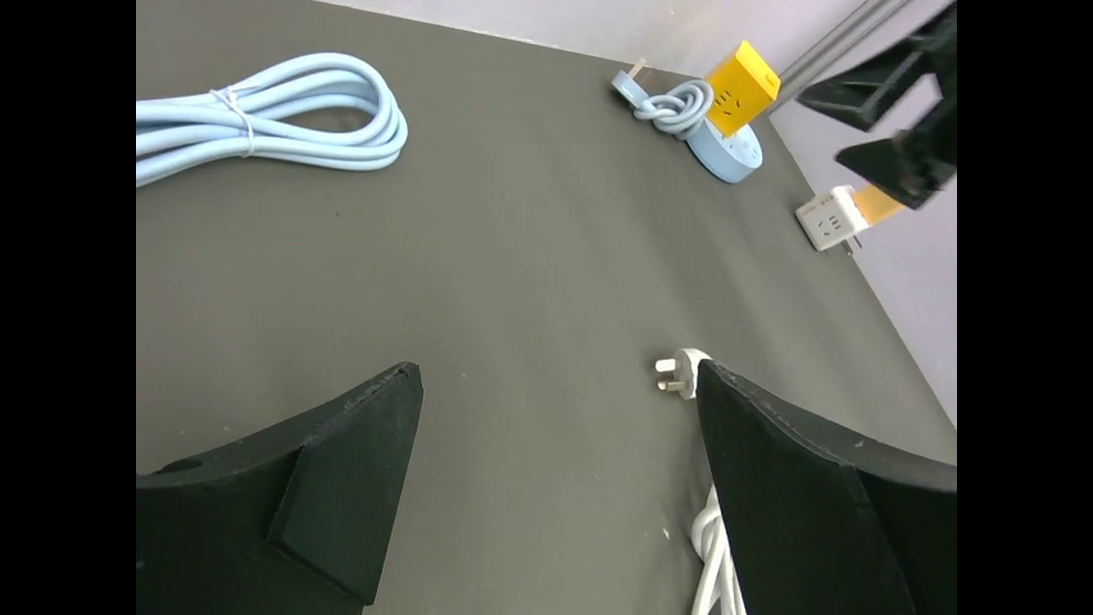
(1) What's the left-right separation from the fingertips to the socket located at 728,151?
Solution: 17.7 centimeters right.
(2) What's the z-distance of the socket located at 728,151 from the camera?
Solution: 51.4 centimeters.
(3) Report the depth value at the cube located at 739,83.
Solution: 48.5 centimeters.
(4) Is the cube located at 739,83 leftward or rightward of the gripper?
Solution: Right.
